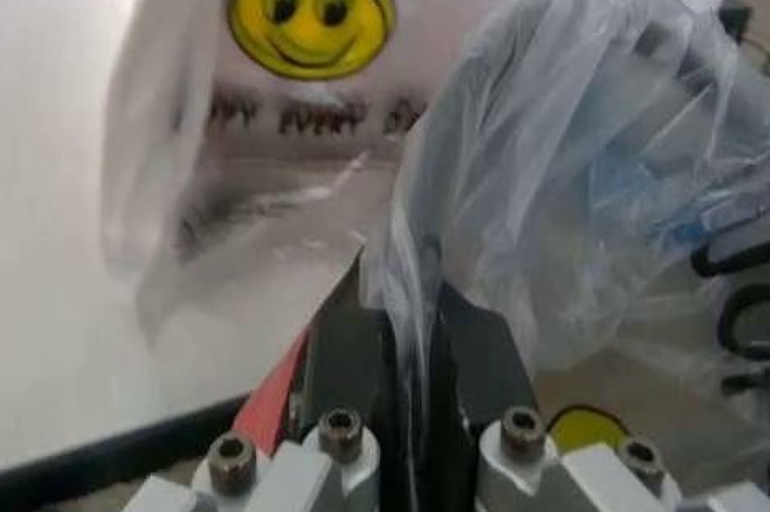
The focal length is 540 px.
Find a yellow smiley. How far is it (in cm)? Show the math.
Position in the image: (313, 15)
Edges: (228, 13), (394, 13)
Span in pixels = 394 - 228 = 166 px
Real span ≈ 11.2 cm
Distance = focal length * real span / span in pixels = 540 * 11.2 / 166 = 36.4 cm
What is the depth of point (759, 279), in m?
0.192
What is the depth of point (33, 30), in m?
0.327
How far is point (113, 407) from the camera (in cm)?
49.8
